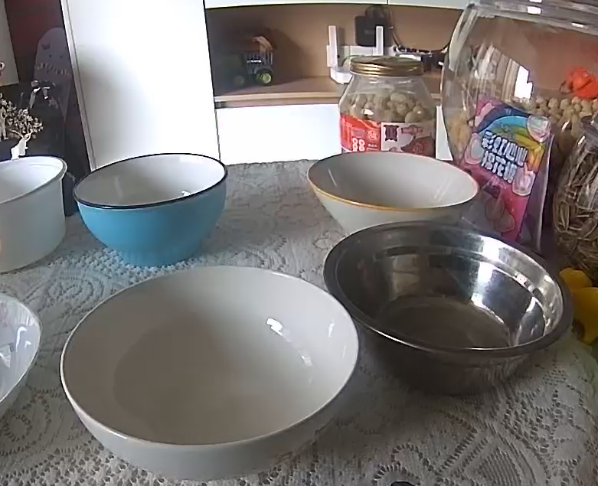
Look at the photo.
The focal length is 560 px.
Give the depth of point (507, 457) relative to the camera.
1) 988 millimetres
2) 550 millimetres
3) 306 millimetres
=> 3)
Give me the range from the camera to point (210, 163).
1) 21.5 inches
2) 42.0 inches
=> 1)
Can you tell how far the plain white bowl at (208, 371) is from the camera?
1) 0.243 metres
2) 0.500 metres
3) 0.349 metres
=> 3)
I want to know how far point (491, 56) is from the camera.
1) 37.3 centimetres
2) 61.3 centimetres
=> 2)
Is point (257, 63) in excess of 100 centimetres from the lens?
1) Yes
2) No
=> 1)
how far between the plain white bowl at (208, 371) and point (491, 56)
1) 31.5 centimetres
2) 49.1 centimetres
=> 2)
